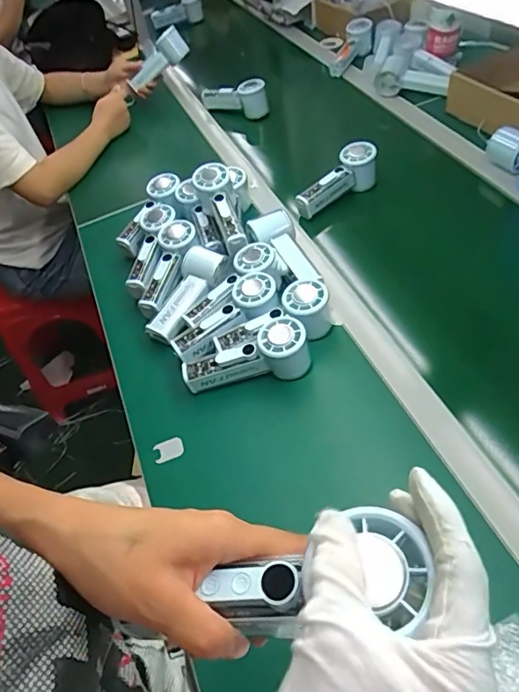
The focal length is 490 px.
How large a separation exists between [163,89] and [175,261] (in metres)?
0.616

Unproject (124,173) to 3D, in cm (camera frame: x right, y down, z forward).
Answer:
(-28.9, -36.8, 105.5)

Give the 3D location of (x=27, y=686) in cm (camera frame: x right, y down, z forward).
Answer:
(-8.9, 13.0, 18.9)

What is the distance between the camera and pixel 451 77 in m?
0.907

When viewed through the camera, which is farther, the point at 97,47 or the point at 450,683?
the point at 97,47

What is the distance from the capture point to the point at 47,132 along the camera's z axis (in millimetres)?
1191

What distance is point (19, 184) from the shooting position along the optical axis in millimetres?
919

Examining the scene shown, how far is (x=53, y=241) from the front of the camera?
1.133 metres

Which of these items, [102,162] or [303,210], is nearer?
[303,210]

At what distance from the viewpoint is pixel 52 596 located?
213mm

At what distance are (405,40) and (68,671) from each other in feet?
4.021

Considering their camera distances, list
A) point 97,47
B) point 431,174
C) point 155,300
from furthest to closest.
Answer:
point 97,47
point 431,174
point 155,300

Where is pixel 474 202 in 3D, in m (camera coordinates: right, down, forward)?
(0.375, -0.251, 0.859)

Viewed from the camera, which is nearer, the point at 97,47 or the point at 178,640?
the point at 178,640

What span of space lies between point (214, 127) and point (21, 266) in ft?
2.047

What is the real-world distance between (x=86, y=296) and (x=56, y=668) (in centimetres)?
109.7

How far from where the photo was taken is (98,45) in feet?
4.327

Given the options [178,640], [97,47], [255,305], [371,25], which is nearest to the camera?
[178,640]

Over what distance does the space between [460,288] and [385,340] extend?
0.579 feet

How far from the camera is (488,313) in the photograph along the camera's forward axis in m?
0.825

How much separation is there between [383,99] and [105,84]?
1.992 ft

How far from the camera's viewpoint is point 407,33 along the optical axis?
1040 mm

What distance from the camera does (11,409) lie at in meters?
0.315
